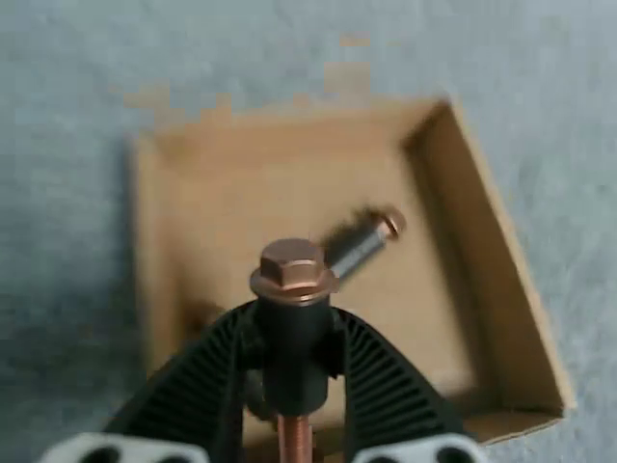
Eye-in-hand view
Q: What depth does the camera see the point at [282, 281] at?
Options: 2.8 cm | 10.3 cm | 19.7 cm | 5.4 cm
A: 10.3 cm
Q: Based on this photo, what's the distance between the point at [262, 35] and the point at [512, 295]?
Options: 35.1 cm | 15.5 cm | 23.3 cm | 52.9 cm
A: 23.3 cm
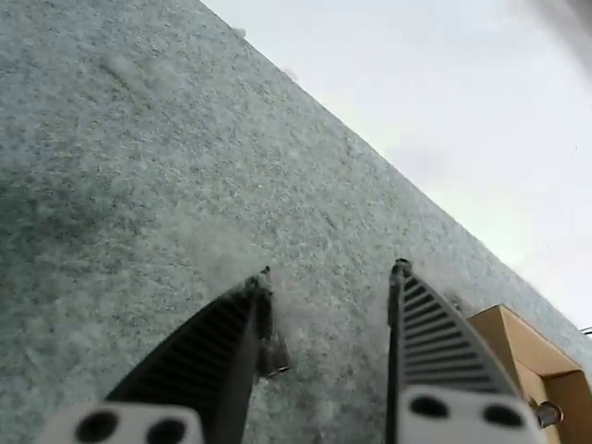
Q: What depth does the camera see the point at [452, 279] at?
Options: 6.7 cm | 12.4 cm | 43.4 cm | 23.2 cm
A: 43.4 cm
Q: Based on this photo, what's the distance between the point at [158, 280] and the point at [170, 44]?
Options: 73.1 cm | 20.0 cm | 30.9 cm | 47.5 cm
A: 20.0 cm
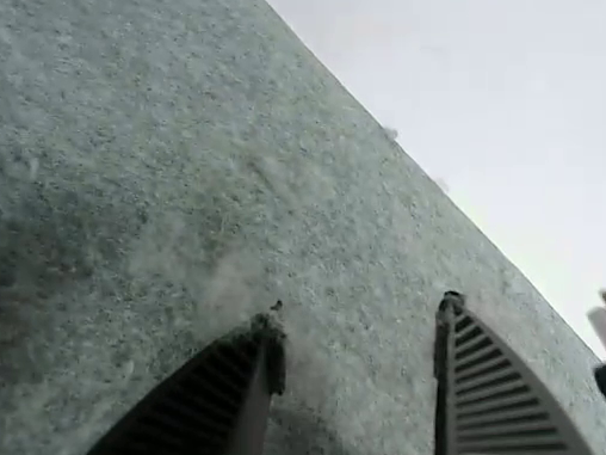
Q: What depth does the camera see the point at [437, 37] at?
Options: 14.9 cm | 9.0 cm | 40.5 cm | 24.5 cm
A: 40.5 cm
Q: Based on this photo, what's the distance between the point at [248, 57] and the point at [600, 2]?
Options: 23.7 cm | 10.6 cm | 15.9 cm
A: 23.7 cm
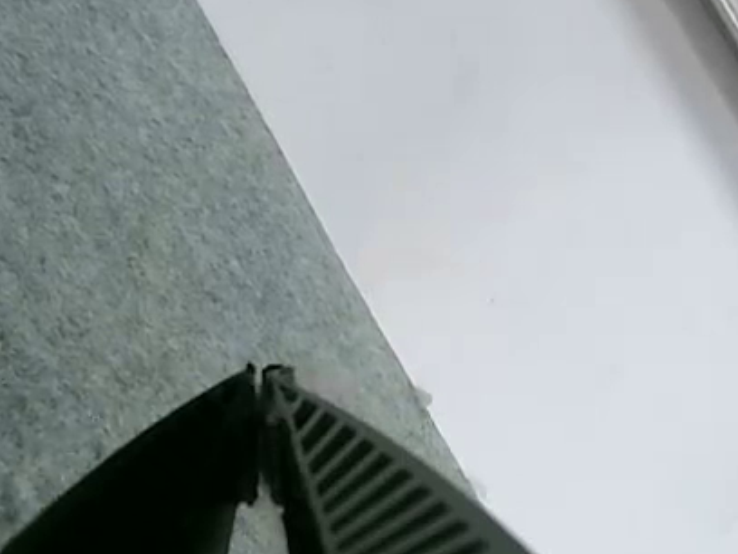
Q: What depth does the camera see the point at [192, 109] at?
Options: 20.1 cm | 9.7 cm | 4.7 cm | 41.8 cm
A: 41.8 cm
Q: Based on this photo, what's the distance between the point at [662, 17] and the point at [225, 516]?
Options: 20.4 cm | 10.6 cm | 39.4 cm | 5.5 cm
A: 39.4 cm
